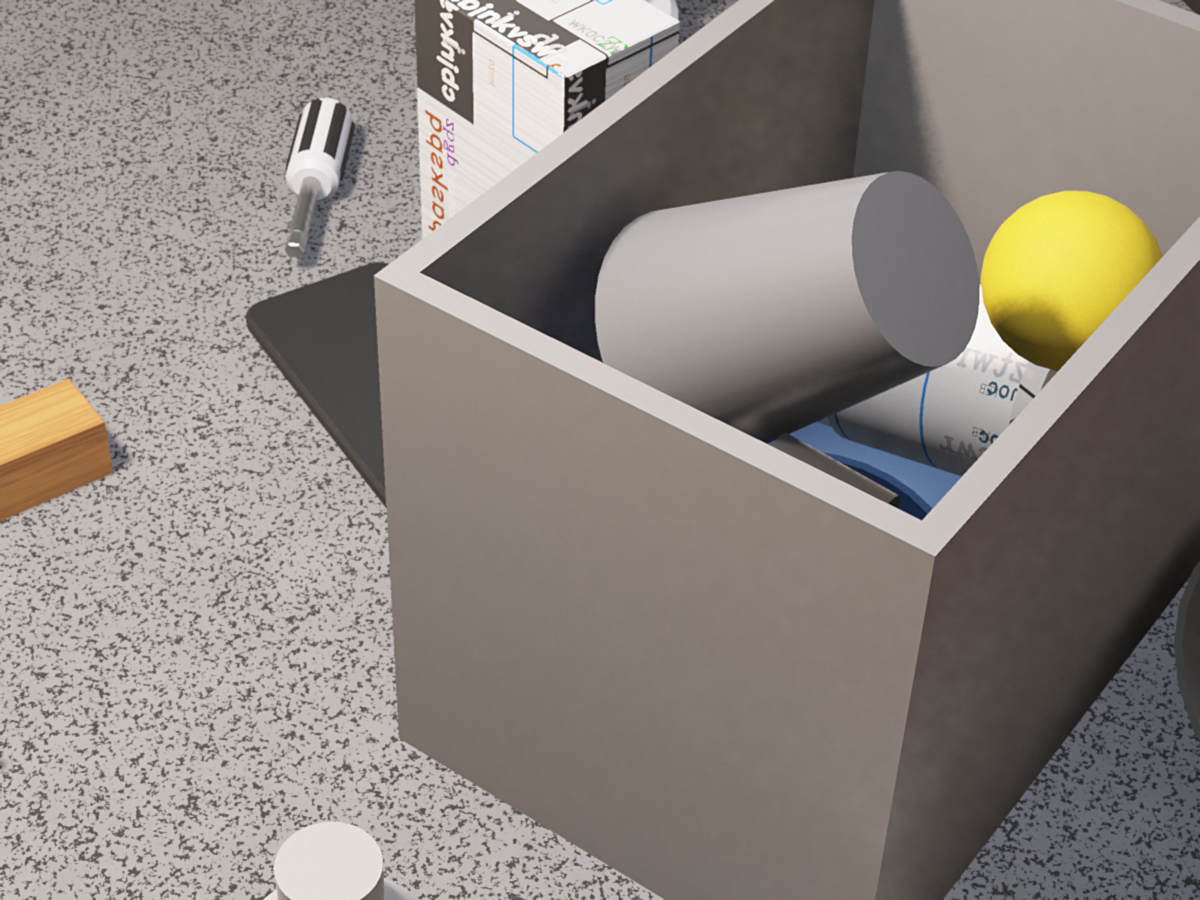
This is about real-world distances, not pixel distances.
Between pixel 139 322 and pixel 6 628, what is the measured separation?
190mm

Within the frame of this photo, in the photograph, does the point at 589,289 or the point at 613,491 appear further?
the point at 589,289

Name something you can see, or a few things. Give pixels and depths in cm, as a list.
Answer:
- screwdriver (316,163): 108.8 cm
- cup (790,299): 72.6 cm

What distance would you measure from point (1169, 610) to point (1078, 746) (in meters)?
0.086

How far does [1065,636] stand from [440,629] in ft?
0.711

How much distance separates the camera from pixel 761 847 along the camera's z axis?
756mm

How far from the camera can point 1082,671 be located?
2.766 feet

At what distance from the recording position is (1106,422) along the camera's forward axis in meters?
0.719

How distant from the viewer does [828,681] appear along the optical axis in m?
0.687

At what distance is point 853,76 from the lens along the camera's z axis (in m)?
0.924

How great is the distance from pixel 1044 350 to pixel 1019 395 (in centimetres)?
4.0

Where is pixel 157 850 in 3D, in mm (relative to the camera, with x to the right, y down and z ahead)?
(-158, 143, 821)

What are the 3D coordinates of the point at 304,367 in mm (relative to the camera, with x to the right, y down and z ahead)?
(-129, -36, 1004)

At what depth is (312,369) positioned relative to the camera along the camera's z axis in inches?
39.48

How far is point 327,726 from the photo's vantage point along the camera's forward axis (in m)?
0.865

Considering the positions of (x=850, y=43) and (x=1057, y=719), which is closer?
(x=1057, y=719)

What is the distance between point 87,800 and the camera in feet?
2.744

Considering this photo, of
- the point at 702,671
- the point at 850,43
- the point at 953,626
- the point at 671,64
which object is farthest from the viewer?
the point at 850,43
